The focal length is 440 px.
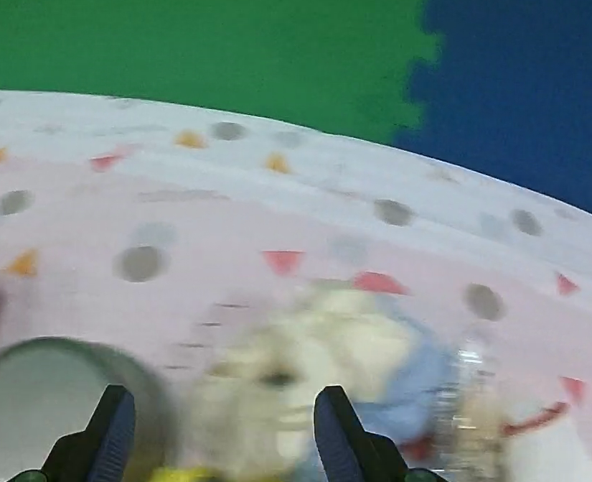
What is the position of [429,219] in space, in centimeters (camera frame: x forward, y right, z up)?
(35.6, 11.1, 1.9)

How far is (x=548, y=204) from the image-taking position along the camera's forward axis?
15.91 inches

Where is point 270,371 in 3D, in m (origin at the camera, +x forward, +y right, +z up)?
(0.168, -0.009, -0.051)

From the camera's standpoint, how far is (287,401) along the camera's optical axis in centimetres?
15.5

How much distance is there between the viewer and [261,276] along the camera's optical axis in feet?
0.949

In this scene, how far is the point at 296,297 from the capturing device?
0.281 metres

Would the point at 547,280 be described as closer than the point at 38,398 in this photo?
No

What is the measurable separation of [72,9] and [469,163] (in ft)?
1.486

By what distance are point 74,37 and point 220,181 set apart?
26.5 cm

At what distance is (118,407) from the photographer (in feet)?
0.318

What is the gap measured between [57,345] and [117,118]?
294 millimetres

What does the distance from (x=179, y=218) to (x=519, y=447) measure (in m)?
0.269

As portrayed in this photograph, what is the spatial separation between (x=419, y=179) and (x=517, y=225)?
10.2 cm

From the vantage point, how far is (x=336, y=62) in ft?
1.312

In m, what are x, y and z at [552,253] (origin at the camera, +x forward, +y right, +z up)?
(0.354, 0.235, -0.006)

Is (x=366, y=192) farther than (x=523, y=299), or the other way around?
(x=366, y=192)

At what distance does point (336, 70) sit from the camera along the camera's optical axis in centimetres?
40.4

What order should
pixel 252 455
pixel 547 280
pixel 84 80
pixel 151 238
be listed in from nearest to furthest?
pixel 252 455
pixel 151 238
pixel 547 280
pixel 84 80

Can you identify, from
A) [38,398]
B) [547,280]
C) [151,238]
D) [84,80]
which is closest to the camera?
[38,398]

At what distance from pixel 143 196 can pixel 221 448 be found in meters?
0.231

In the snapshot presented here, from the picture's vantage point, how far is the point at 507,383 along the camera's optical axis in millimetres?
255

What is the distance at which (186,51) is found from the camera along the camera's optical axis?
412 millimetres

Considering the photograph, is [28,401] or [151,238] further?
[151,238]
